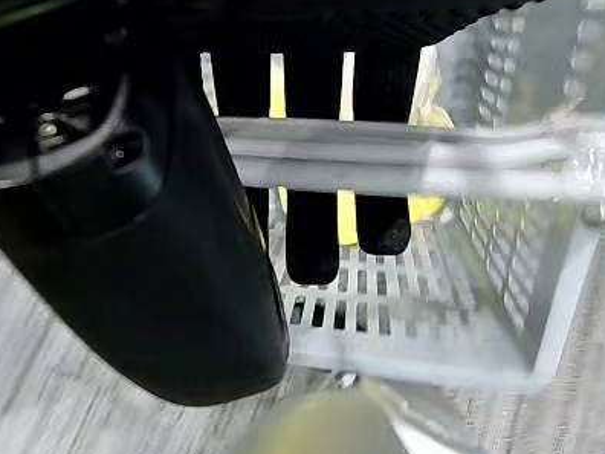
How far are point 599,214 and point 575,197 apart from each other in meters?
0.085

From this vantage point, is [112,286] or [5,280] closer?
[112,286]

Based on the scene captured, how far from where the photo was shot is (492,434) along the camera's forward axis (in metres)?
0.608

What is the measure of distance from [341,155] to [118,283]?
0.064 m

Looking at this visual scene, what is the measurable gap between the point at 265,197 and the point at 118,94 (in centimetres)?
5.6

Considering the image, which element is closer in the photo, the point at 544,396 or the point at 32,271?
the point at 32,271

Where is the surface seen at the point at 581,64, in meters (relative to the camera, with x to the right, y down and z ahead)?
(0.147, -0.086, 0.245)

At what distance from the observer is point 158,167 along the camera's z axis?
0.060 meters

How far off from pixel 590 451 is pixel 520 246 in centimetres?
51.0

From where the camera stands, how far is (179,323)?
0.076 meters

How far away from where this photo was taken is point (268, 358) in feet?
0.319

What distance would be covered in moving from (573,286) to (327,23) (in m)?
0.214

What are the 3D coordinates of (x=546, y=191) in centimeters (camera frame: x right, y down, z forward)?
(6.2, -0.9, 12.0)

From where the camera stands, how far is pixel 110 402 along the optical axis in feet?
1.917

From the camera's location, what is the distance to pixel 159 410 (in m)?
0.587

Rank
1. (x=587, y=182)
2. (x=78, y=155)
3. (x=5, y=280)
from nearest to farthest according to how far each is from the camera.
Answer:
(x=78, y=155) < (x=587, y=182) < (x=5, y=280)

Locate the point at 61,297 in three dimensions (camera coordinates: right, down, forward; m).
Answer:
(-0.036, 0.010, 0.069)

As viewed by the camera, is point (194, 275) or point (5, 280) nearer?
point (194, 275)

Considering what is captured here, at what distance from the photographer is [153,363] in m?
0.081

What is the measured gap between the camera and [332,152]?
11.3 centimetres

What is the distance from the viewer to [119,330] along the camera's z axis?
0.241 feet

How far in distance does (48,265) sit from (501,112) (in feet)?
1.113

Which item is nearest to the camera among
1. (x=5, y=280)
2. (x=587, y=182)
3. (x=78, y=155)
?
(x=78, y=155)
